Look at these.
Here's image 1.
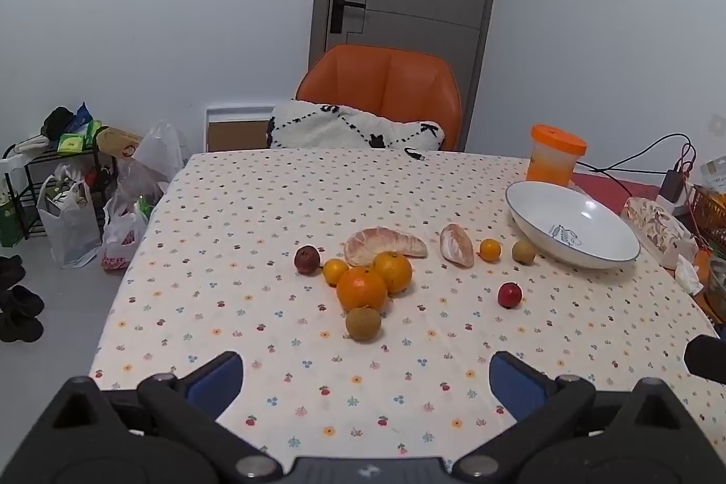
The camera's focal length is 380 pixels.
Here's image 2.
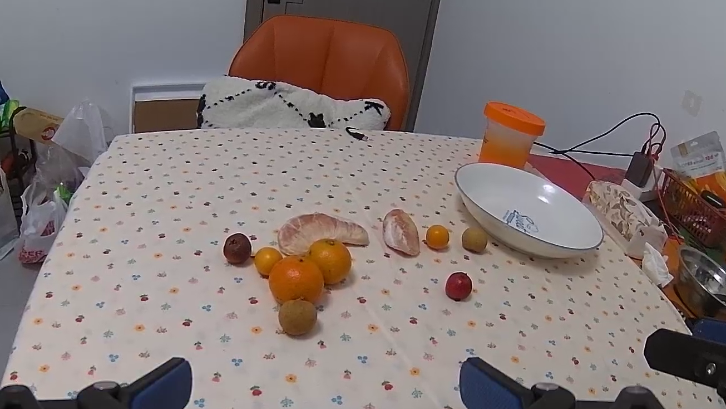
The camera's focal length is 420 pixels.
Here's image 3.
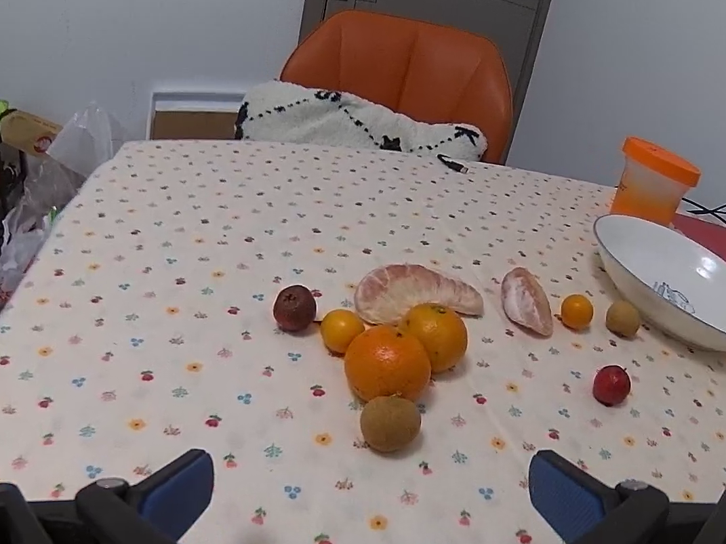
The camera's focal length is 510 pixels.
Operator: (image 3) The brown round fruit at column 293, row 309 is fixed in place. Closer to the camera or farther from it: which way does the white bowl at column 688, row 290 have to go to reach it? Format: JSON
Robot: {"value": "closer"}
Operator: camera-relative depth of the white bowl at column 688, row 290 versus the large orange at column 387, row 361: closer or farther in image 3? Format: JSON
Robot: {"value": "farther"}
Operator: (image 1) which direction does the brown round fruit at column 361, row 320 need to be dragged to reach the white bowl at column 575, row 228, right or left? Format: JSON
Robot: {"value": "right"}
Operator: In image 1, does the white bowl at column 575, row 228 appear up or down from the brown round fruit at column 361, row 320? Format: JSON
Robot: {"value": "up"}
